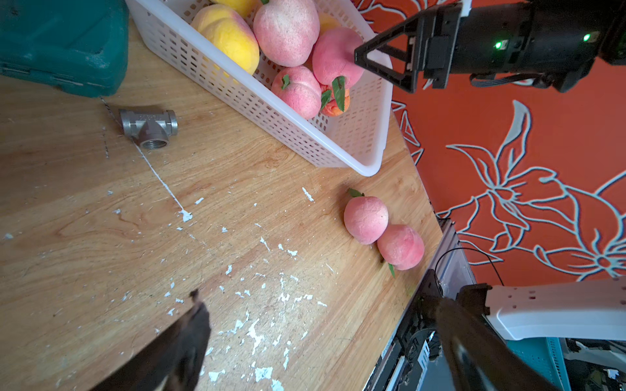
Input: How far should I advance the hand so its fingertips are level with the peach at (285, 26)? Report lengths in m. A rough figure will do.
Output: 0.23 metres.
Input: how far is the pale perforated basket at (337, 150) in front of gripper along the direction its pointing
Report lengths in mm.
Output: 194 millimetres.
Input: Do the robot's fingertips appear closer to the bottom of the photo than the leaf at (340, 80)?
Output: Yes.
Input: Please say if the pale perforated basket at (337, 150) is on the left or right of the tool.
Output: Right.
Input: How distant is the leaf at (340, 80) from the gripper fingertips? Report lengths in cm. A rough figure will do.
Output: 29 centimetres.
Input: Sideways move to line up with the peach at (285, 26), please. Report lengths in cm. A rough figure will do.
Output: 3 centimetres left.
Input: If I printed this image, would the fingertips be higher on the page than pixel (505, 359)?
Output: Yes.
